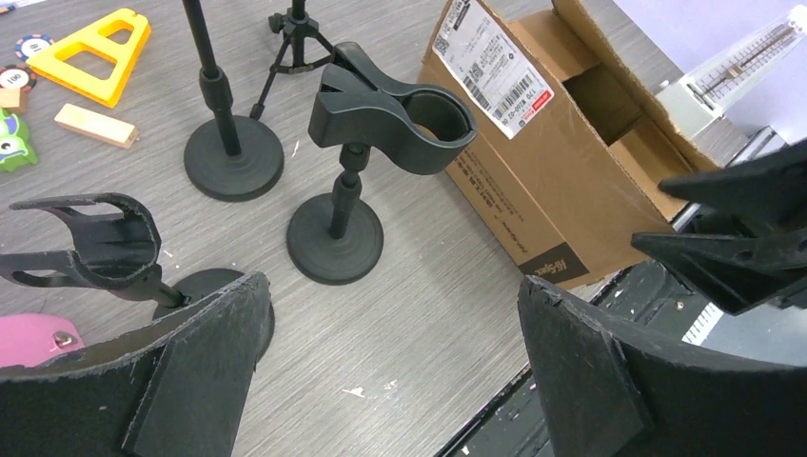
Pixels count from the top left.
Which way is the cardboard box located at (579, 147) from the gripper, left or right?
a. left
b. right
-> b.
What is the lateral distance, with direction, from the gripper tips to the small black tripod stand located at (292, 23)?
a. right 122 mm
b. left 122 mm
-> b.
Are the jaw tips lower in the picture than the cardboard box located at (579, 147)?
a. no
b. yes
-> b.
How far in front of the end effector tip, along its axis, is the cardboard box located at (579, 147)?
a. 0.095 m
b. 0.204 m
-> b.
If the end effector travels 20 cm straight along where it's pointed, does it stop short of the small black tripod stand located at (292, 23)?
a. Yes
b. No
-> a.
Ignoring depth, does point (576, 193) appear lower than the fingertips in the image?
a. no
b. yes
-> a.
